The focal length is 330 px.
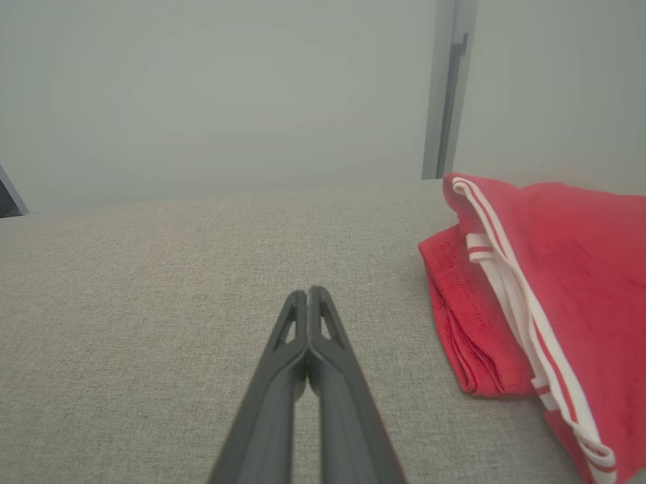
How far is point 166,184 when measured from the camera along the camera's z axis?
2.333 ft

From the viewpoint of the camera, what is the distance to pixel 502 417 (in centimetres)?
17.2

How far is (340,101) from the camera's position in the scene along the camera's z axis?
2.048 ft

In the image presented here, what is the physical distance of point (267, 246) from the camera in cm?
29.8

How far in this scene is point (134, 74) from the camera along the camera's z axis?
1.917ft

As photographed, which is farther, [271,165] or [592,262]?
[271,165]

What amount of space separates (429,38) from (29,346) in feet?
2.207

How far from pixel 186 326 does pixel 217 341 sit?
0.095 ft

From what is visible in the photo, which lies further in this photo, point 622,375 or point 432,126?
point 432,126

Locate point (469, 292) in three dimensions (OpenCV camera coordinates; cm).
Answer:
(9.1, 3.2, 21.2)

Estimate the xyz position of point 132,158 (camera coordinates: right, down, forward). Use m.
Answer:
(-0.403, -0.176, 0.676)

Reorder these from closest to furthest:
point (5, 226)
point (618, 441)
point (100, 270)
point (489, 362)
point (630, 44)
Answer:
point (618, 441), point (489, 362), point (100, 270), point (5, 226), point (630, 44)

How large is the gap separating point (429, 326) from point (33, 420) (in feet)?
0.806

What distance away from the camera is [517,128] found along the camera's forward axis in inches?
25.43

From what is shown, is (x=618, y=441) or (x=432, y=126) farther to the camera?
(x=432, y=126)

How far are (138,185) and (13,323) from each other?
0.529 meters

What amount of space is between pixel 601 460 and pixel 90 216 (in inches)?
19.67

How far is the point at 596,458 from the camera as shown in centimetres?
13.6

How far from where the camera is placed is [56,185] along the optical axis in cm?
69.8

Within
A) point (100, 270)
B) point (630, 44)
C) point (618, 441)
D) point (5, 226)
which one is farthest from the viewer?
point (630, 44)

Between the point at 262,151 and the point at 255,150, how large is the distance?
15 mm

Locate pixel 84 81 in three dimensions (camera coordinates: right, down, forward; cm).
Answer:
(-44.4, -30.0, 58.1)

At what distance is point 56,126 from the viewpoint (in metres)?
0.624
